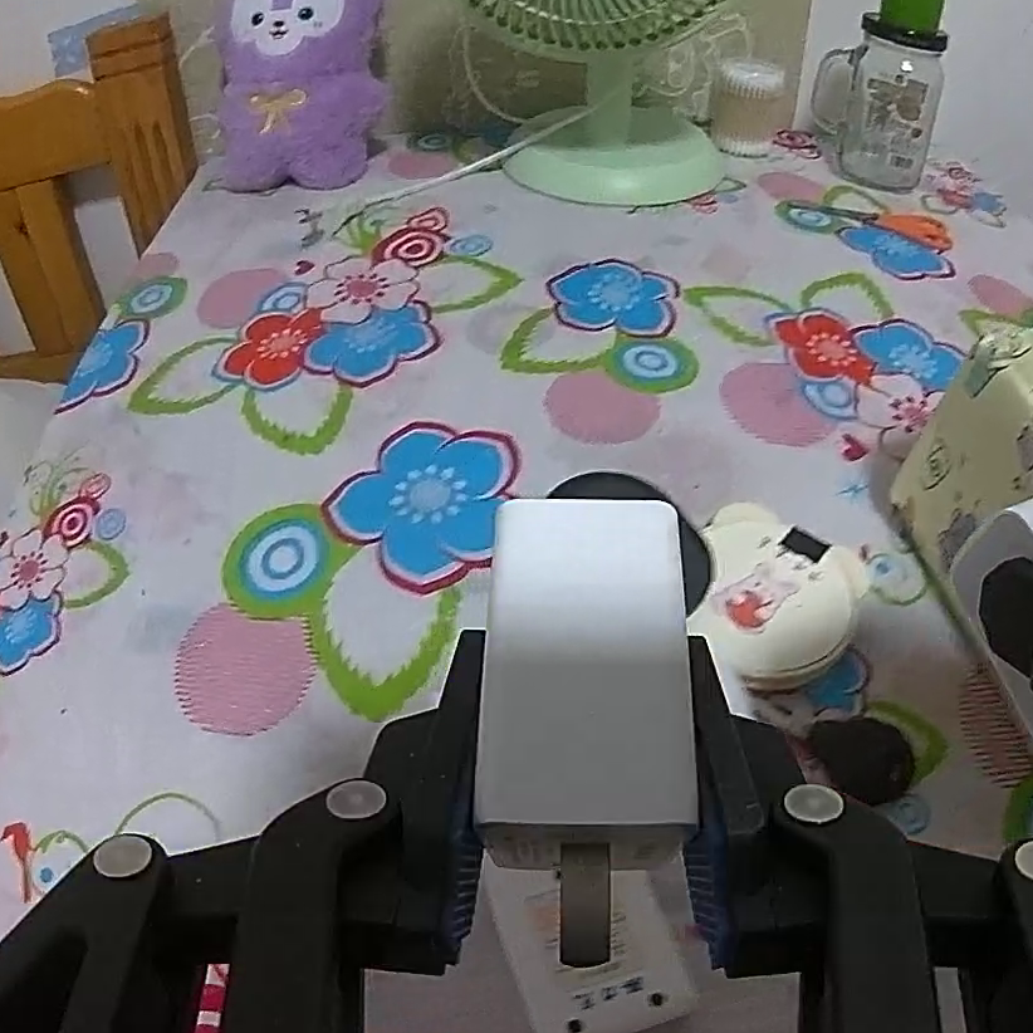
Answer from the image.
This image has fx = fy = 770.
If a sideways scanning beam hits the cotton swab jar after the white power bank, is it travelling toward the left or right? Right
Placing ten identical items end to end, which would make the shorter row: ten of the white power bank or the purple plush? The white power bank
Is the claim 'the cotton swab jar is nearer the camera than the white power bank' false? Yes
Seen from the camera, does reaching the white power bank from its left put the hand between the cotton swab jar and the white power bank? No
If a sonar at the camera pinged, whose echo would come back last, the white power bank or the cotton swab jar? The cotton swab jar
Would pulling the purple plush to the right bring it closer to the centre of the photo? Yes
